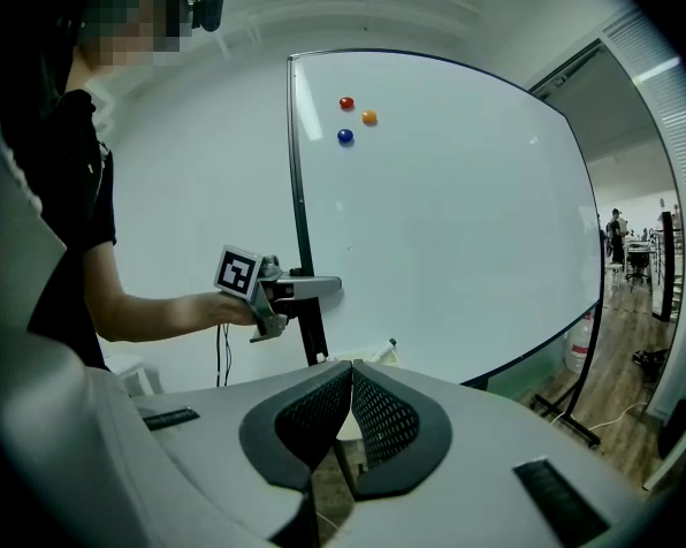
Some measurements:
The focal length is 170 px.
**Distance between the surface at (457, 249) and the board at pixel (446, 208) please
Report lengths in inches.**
Approximately 3 in.

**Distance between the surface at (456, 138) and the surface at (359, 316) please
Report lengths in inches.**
Approximately 16 in.

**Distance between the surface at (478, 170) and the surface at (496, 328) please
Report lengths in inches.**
Approximately 13 in.

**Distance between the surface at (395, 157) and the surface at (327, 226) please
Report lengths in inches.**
Approximately 7 in.

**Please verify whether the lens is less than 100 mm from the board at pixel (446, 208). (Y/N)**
N.

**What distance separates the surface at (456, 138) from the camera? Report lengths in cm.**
Approximately 26 cm.

